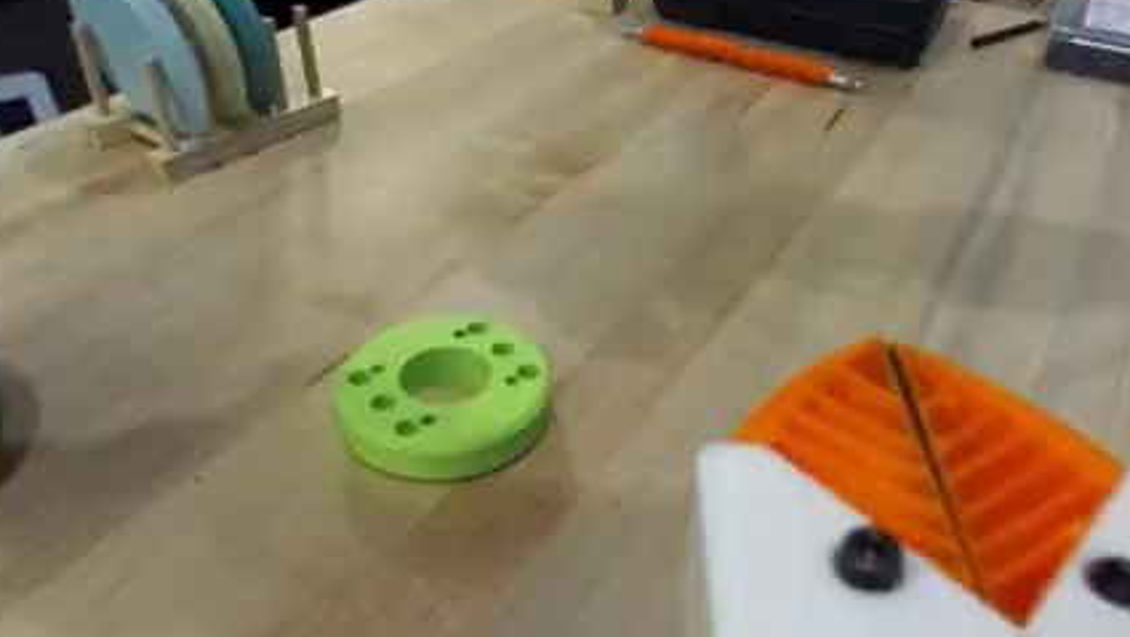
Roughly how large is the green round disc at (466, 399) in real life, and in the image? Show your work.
Real size ≈ 8.6 cm
Opposite edges: (334, 399), (547, 399)
Size in pixels = 547 - 334 = 213 px
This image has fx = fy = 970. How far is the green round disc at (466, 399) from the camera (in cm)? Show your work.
Depth = focal length × real size / size in pixels = 970 × 8.6 / 213 = 39.2 cm
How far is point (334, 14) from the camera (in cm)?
79.6
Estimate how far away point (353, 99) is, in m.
0.67
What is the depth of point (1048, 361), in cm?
47.6
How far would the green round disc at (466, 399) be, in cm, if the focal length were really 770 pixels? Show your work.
Depth = focal length × real size / size in pixels = 770 × 8.6 / 213 = 31.1 cm
